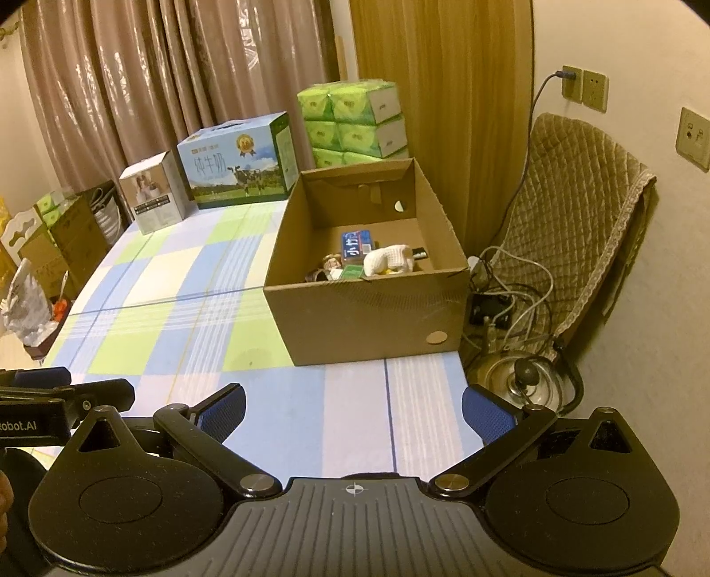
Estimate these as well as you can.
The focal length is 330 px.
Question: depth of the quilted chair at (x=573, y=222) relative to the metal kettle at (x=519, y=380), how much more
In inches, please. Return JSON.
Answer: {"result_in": 5.5}

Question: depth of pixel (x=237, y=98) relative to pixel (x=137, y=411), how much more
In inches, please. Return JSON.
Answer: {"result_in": 37.3}

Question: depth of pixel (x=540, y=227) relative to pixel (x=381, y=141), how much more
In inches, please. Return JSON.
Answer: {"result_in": 4.1}

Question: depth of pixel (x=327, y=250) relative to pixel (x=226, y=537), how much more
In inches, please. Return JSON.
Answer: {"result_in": 21.6}

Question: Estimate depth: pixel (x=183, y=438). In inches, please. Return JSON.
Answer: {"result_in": 2.7}

